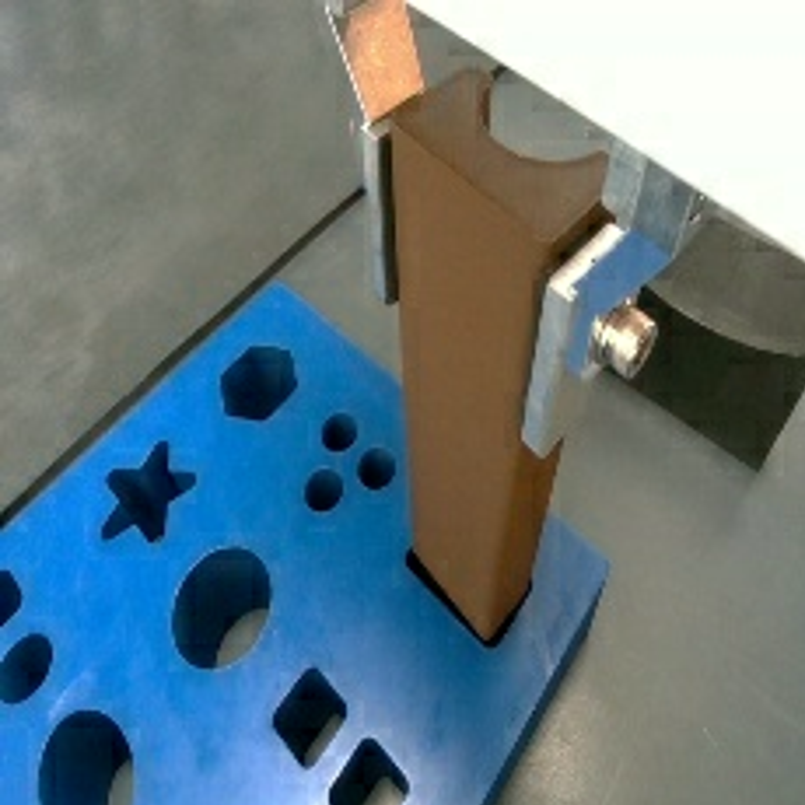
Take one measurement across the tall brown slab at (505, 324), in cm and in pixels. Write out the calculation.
Physical size ≈ 14.1 cm
Edges: (499, 143), (516, 605)
Apparent size = sqrt((516 - 499)^2 + (605 - 143)^2) = 462 px
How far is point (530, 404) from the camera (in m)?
0.130
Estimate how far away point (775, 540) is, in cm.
29.5
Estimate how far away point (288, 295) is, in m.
0.325
